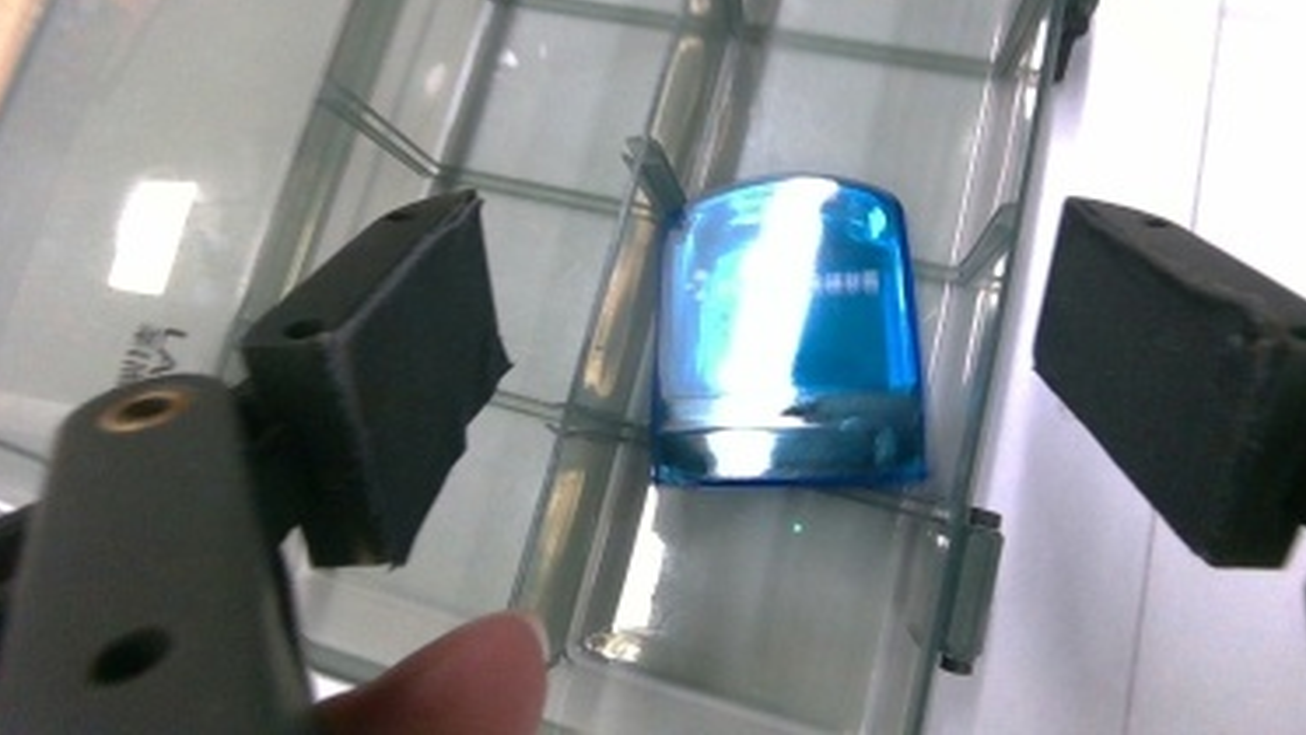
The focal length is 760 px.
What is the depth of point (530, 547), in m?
0.158
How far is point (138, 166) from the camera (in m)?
0.197
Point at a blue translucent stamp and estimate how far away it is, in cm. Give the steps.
Position in the image: (786, 334)
Endpoints: (787, 176), (787, 481)
Size in the image = 481 - 176 = 305 px
True size ≈ 6.0 cm
Depth = focal length · true size / size in the image = 760 · 6.0 / 305 = 15.0 cm
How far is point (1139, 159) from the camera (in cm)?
16.4
